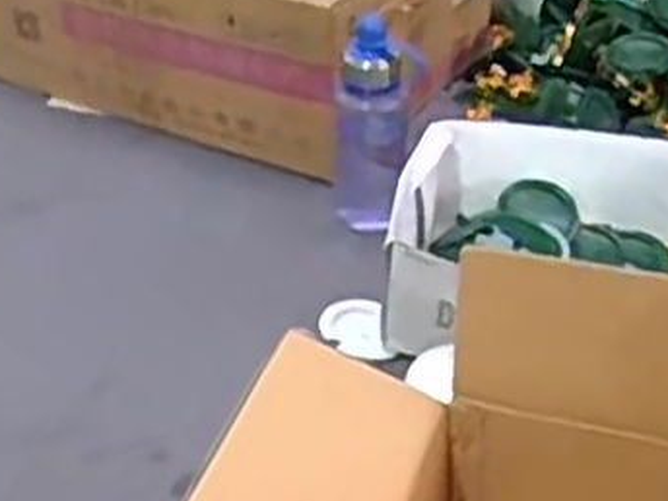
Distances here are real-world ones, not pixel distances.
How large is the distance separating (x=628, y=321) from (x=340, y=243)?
0.50 m

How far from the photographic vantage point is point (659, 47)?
4.494ft

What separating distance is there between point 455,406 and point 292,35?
0.54 meters

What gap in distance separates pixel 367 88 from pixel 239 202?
223 millimetres

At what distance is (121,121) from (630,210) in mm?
624

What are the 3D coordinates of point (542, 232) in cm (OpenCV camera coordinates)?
(19.2, -1.7, 114.5)

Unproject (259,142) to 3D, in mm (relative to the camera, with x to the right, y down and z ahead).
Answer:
(-84, -121, 1379)

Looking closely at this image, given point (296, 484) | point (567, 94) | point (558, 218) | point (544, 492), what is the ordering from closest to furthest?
point (296, 484) → point (544, 492) → point (558, 218) → point (567, 94)

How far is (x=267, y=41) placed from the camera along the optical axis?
1.30 m

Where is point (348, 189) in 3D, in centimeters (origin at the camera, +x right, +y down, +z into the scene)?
(1.5, -6.4, 127.9)

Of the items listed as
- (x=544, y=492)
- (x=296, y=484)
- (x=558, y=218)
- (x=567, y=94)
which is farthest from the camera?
(x=567, y=94)

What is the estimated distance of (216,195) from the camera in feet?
4.37

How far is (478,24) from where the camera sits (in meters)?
1.53

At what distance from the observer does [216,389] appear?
111.9cm

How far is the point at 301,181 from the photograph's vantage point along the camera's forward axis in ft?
4.40

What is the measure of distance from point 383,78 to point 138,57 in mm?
382

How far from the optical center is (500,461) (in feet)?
2.93

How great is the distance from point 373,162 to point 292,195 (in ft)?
0.41

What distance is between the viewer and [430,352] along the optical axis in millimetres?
1034

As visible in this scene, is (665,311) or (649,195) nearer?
(665,311)

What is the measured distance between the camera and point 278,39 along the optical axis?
1.29 m

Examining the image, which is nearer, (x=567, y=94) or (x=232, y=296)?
(x=232, y=296)

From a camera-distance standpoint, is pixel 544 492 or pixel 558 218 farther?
pixel 558 218
